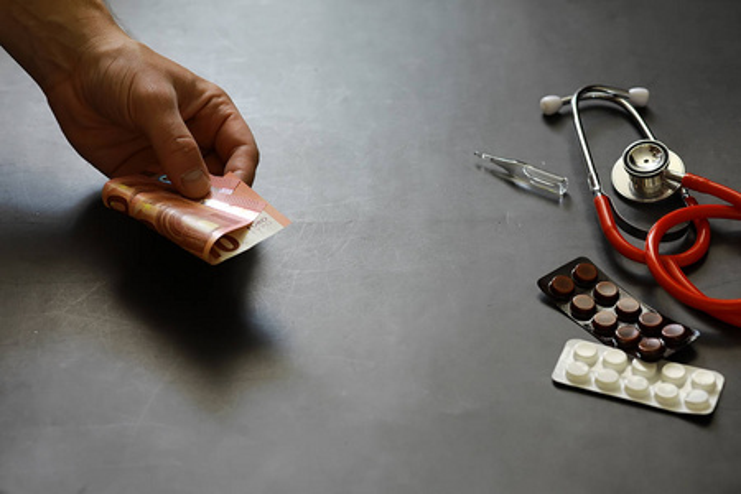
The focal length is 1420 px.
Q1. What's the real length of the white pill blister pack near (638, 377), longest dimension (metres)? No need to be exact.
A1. close to 0.09 meters

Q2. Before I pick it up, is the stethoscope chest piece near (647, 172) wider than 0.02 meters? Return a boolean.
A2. true

